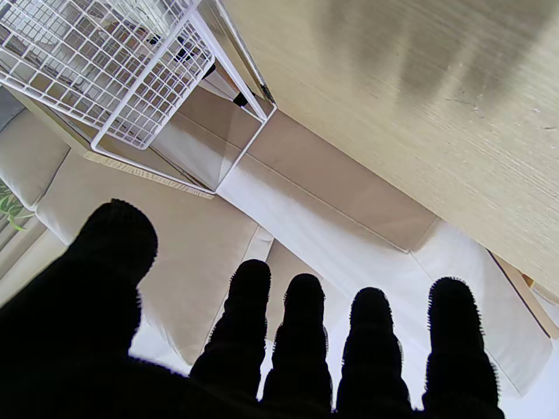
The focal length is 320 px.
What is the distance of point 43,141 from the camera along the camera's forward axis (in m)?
0.554

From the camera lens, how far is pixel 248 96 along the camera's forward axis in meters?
0.422

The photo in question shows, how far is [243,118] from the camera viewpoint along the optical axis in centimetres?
51.1

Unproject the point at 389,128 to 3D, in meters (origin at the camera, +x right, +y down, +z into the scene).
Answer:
(0.087, -0.064, 0.258)

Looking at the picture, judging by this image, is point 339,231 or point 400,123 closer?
point 400,123

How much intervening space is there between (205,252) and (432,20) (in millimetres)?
435

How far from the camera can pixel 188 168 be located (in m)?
0.520

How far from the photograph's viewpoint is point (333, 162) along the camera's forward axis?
1.496ft

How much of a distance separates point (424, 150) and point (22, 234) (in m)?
0.595

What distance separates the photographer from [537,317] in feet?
1.426

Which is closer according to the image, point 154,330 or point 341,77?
point 341,77

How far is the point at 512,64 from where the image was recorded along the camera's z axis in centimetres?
13.2

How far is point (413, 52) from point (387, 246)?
32.6cm

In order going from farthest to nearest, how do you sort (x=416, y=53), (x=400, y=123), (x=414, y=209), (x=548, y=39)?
(x=414, y=209) → (x=400, y=123) → (x=416, y=53) → (x=548, y=39)

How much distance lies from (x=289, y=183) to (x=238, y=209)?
0.096 metres

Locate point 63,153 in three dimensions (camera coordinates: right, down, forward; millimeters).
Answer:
(-379, -98, 541)

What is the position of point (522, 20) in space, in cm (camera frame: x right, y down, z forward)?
(8.6, -6.7, 11.4)

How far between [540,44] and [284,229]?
385mm

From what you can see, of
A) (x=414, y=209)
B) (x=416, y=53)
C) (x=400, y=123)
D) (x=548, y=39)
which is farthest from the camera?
(x=414, y=209)

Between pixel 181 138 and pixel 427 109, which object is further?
pixel 181 138

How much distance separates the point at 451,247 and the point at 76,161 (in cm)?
60.9

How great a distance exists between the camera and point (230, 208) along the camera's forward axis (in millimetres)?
514

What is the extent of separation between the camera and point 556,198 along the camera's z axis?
0.190m
